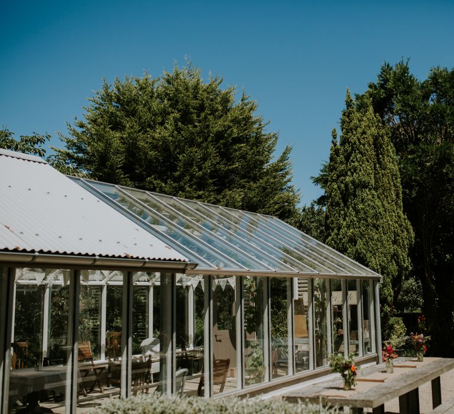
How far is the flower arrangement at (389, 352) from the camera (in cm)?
935.2
